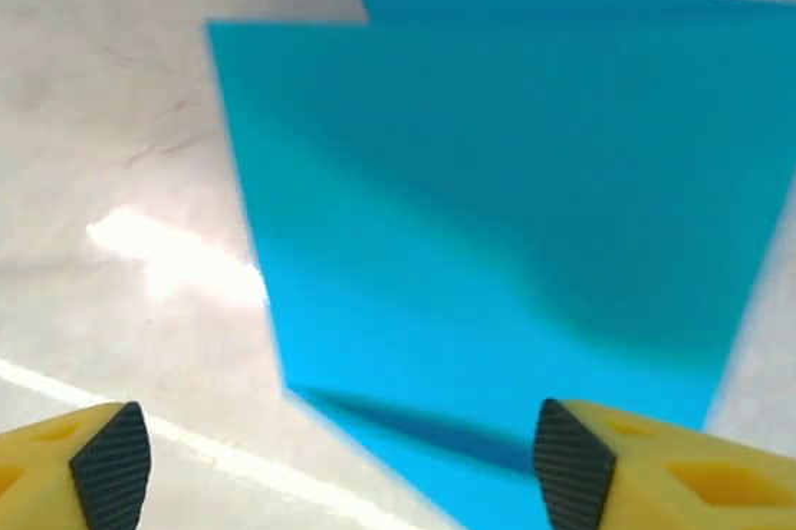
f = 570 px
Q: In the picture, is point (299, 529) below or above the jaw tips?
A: below
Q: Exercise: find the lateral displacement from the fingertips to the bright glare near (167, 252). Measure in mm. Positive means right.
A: -43
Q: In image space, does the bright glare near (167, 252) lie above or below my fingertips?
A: above
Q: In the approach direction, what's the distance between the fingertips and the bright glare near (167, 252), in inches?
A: 2.2
